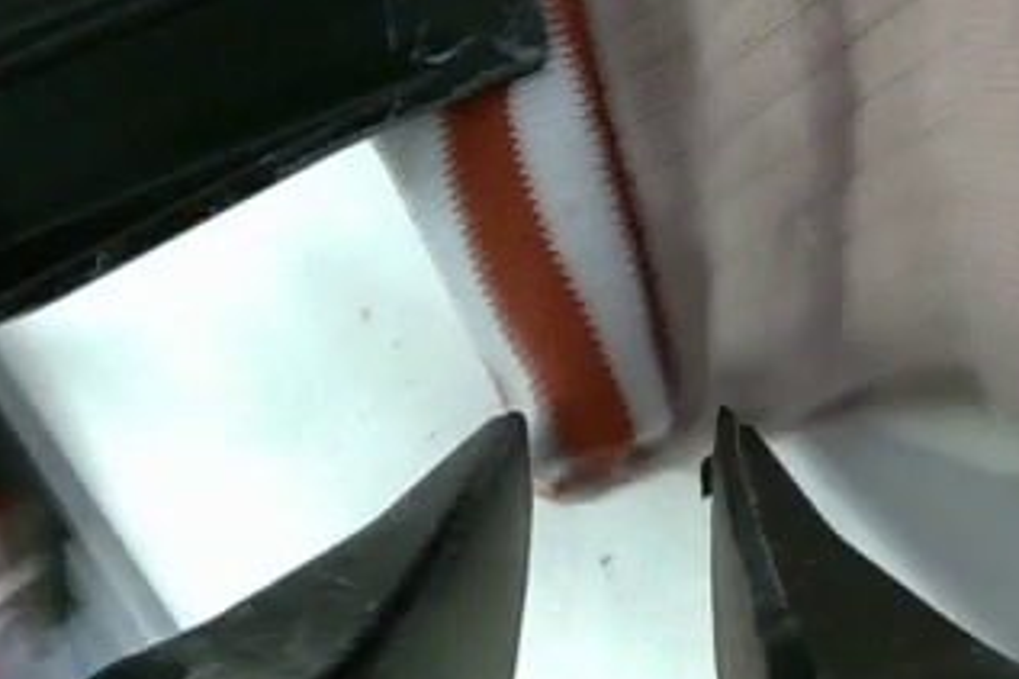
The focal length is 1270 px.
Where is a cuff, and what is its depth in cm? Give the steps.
Location: (512, 181)
Edge pixels: (411, 217), (620, 165)
Size in the image = sqrt((620 - 411)^2 + (217 - 165)^2) = 215 px
Physical size ≈ 2.9 cm
Distance from the camera = focal length * physical size / size in the image = 1270 * 2.9 / 215 = 17.1 cm
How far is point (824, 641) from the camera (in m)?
0.083
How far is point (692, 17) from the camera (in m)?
0.151
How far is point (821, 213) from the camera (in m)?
0.143
